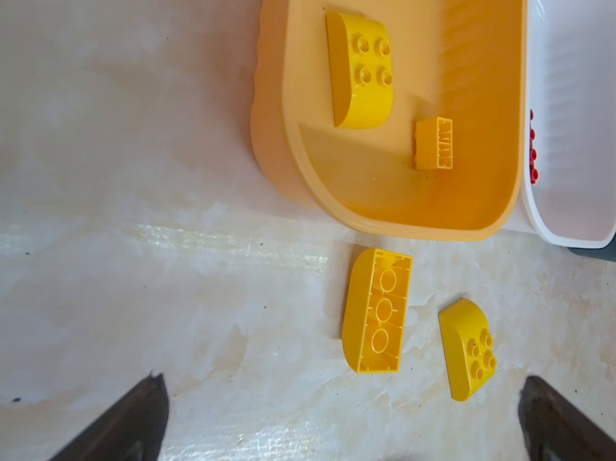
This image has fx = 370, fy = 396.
### If the camera turned away from the small yellow brick near (437, 142) by mistake, from which edge of the view would the small yellow brick near (437, 142) leave, left or right?
right

### Is the small yellow brick near (437, 142) lost if only the left half of the frame is kept?
yes

